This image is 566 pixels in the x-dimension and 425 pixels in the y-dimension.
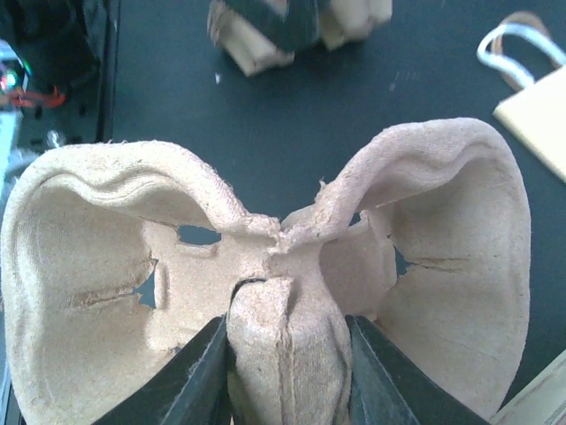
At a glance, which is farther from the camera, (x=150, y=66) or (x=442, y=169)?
(x=150, y=66)

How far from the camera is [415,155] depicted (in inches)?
3.90

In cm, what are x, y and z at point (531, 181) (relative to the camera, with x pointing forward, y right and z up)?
(36.1, 26.6, 3.4)

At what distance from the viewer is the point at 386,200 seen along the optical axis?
112 mm

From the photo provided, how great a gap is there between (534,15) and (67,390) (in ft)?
2.167

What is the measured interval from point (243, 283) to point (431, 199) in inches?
3.29

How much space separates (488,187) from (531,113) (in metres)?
0.363

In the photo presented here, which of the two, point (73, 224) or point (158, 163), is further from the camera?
point (73, 224)

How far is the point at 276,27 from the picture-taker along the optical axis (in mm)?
127

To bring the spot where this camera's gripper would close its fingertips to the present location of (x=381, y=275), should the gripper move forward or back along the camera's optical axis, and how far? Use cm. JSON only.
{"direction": "forward", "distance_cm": 5.7}

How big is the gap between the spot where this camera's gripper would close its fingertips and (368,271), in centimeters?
6.4

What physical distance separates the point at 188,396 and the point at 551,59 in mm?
580

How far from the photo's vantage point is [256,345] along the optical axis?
75mm

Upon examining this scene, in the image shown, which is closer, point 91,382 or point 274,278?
point 274,278

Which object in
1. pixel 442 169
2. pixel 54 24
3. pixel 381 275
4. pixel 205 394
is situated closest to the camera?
pixel 205 394

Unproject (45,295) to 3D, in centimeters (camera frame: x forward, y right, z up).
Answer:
(11.7, -8.0, -2.8)

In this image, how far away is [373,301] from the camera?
0.496 feet

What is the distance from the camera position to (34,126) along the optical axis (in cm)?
32.9

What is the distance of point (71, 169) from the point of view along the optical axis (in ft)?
0.321

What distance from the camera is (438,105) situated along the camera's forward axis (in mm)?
395

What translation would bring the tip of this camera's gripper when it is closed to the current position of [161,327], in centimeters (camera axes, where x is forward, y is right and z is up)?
(4.4, -5.1, -1.3)

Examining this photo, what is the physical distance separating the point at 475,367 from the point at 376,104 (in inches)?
12.62

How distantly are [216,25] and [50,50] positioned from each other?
15.3 centimetres

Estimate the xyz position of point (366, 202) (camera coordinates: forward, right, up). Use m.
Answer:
(0.112, 0.028, 0.004)

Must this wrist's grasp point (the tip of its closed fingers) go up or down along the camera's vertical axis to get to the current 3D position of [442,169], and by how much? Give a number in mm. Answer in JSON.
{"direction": "up", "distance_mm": 47}

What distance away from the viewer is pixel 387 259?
152 millimetres

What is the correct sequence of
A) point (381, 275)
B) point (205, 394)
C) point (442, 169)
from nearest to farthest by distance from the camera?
point (205, 394)
point (442, 169)
point (381, 275)
